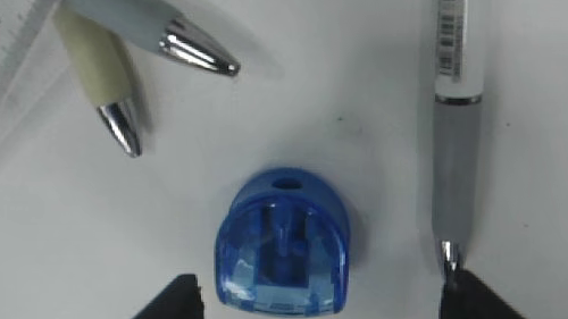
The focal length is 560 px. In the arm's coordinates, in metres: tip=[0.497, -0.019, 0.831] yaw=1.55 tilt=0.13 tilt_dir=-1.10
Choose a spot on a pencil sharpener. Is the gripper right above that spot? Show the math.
Pencil sharpener: at (282, 244)
Going straight down, the gripper lands at: (327, 222)
Offset right in the image ≈ -0.012 m
Offset up in the image ≈ -0.007 m
Image right, in the arm's axes = (cos(yaw), sin(yaw)) = (cos(1.55), sin(1.55)) = (0.021, 1.000)
Image up, in the arm's axes = (-sin(yaw), cos(yaw)) = (-1.000, 0.021)
Move = offset right * image right + offset up * image up = -0.012 * (0.021, 1.000) + (-0.007) * (-1.000, 0.021) = (0.007, -0.012) m
New position = tip + move = (0.497, -0.019) + (0.007, -0.012) = (0.504, -0.031) m
Length of the move = sqrt(0.007^2 + (-0.012)^2) = 0.014 m
Lined up (within 0.02 m)? 0.014 < 0.02, so yes
